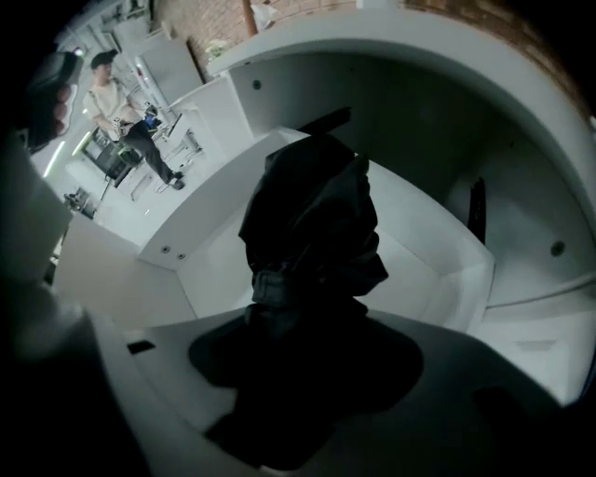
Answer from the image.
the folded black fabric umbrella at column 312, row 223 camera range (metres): 0.089
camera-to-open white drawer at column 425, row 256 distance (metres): 0.149
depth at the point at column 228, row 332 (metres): 0.061
